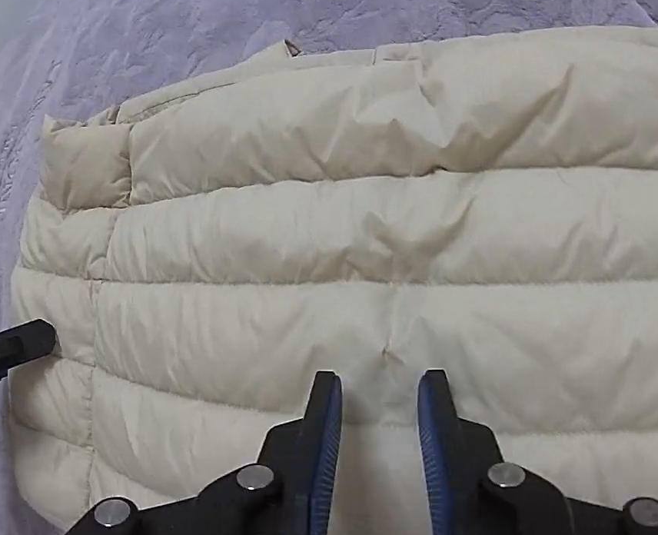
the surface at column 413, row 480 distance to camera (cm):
12.8
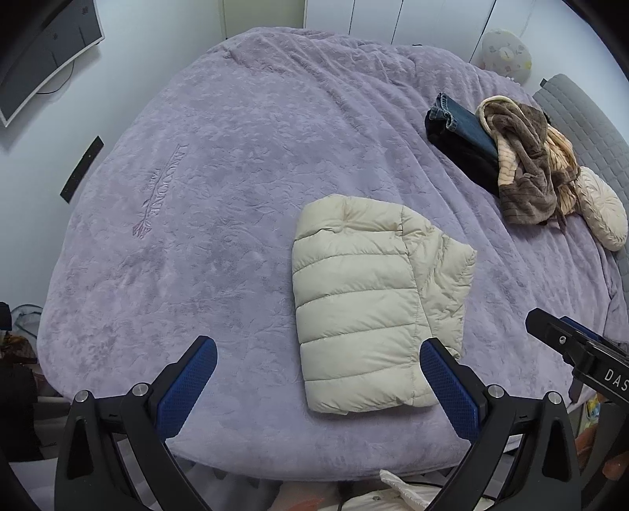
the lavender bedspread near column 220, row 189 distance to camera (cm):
41.9
